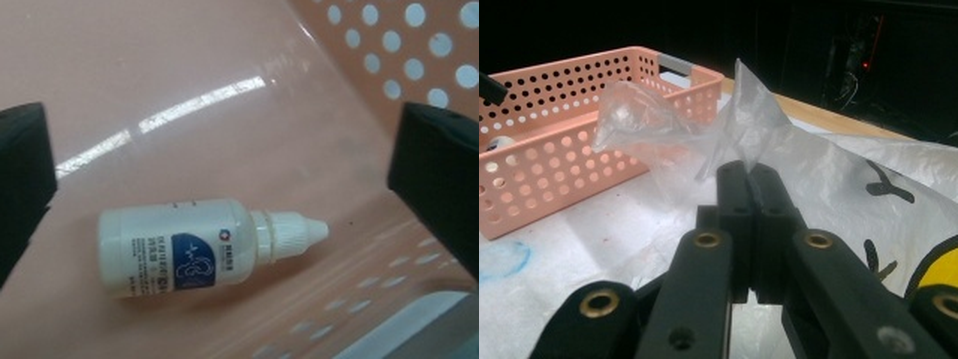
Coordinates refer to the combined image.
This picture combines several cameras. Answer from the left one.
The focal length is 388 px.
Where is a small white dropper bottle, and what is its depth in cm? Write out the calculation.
Pixel: (200, 248)
Edges: (98, 255), (325, 235)
Apparent size = √((325 - 98)² + (255 - 235)²) = 228 px
Physical size ≈ 8.2 cm
Depth = focal length × physical size / apparent size = 388 × 8.2 / 228 = 14.0 cm
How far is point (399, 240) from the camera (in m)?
0.161
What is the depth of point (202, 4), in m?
0.203
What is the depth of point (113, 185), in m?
0.163
